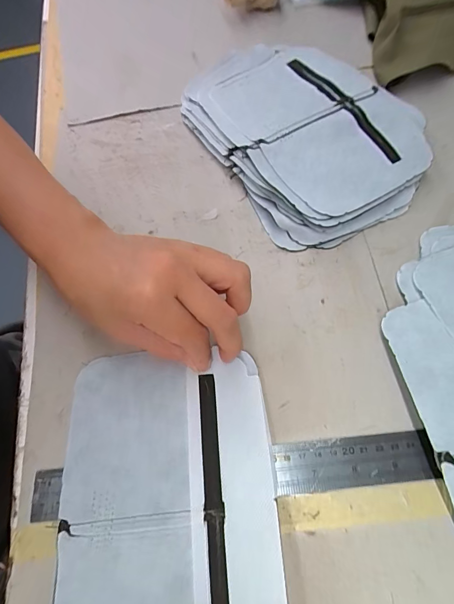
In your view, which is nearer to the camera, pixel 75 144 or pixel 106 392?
pixel 106 392

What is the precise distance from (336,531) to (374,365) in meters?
0.108

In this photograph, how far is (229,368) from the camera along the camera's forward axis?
244 mm

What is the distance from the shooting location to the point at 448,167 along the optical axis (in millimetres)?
302

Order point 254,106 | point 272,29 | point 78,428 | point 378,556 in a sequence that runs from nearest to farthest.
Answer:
1. point 378,556
2. point 78,428
3. point 254,106
4. point 272,29

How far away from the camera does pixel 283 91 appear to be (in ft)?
1.040

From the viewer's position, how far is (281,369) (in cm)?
24.3

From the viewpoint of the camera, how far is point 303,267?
0.907 feet

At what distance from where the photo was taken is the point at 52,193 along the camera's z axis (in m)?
0.235

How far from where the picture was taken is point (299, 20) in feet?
1.423

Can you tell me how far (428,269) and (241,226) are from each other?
0.153 meters

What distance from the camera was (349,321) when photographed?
0.254 meters

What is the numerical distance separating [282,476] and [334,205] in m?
0.203

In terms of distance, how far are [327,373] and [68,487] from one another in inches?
7.36

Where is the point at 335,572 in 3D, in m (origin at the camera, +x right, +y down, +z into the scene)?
(0.062, 0.156, 0.194)

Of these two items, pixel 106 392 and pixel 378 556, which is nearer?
pixel 378 556

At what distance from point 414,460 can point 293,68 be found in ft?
1.215

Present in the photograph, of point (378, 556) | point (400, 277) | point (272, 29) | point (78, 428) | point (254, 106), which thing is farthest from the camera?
point (272, 29)

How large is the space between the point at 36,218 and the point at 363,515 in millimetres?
277

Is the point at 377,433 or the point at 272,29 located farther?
the point at 272,29

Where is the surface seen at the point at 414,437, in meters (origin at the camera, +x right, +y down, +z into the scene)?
(0.123, 0.089, 0.221)

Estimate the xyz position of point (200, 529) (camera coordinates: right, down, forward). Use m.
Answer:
(-0.016, 0.138, 0.204)

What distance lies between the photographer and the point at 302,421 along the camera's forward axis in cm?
22.7
